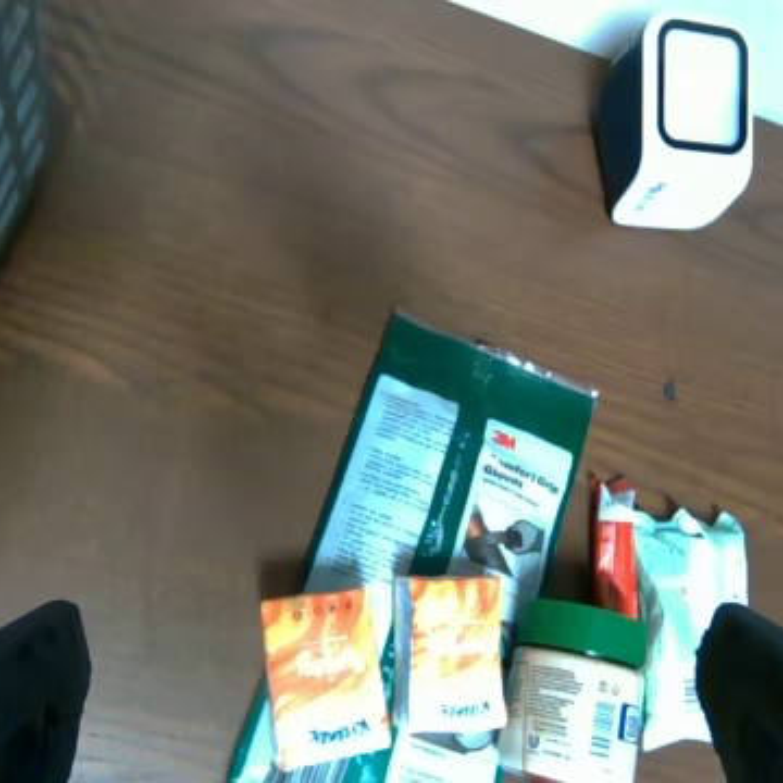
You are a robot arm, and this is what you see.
how far till the fingertips are even with the barcode seen at (603, 727)
Report lengths in cm.
Answer: 15.7 cm
how far till the fingertips are even with the green packet seen at (453, 481)
Report lengths in cm.
Answer: 27.3 cm
Please state the horizontal and vertical adjustment that aligns the gripper's axis with the barcode seen at (603, 727). Report lengths in cm.
Answer: right 10.1 cm, then down 21.4 cm
Estimate how far the green packet seen at (453, 481) sits to the left or right of the gripper tips. Report lengths in cm.
Answer: right 3.7 cm
